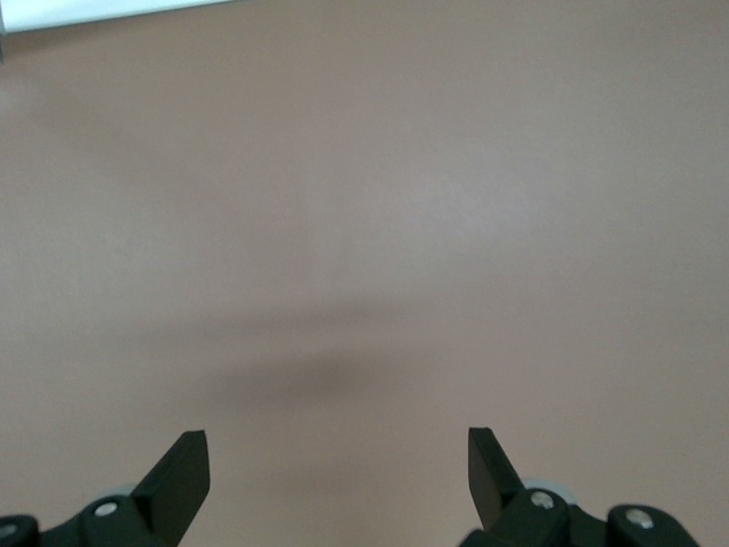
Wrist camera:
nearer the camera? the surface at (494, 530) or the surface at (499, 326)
the surface at (494, 530)
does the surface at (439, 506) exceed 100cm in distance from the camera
no
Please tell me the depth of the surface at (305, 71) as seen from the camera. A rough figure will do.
57cm
